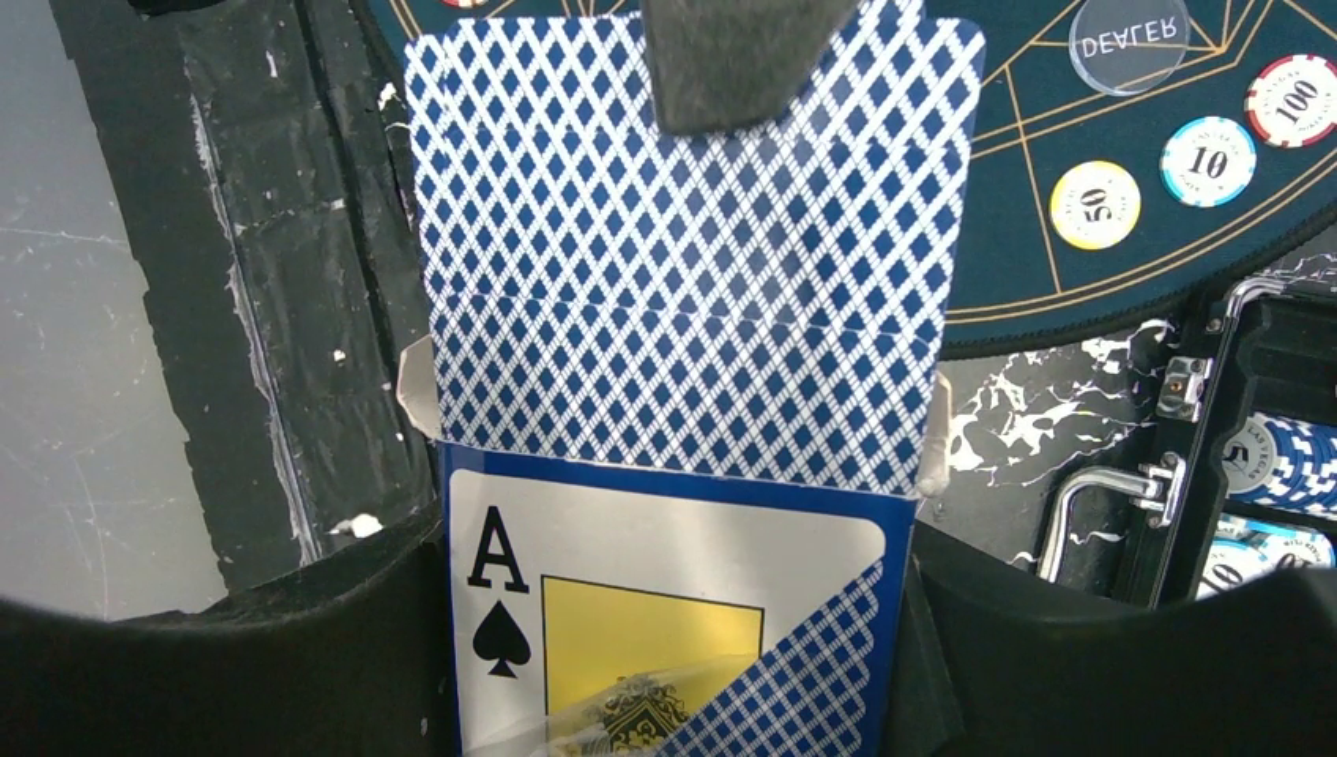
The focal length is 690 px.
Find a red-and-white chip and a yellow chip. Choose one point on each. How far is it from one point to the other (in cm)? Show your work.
Red-and-white chip: at (1293, 90), depth ≈ 30.4 cm
Yellow chip: at (1098, 197), depth ≈ 31.4 cm
Difference across the image ≈ 9.3 cm
Depth difference = 31.4 - 30.4 = 1.0 cm
Straight-line distance = √(difference across the image² + depth difference²) = √(9.3² + 1.0²) = 9.4 cm
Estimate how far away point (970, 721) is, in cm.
6.7
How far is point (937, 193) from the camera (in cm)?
7.2
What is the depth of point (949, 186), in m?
0.071
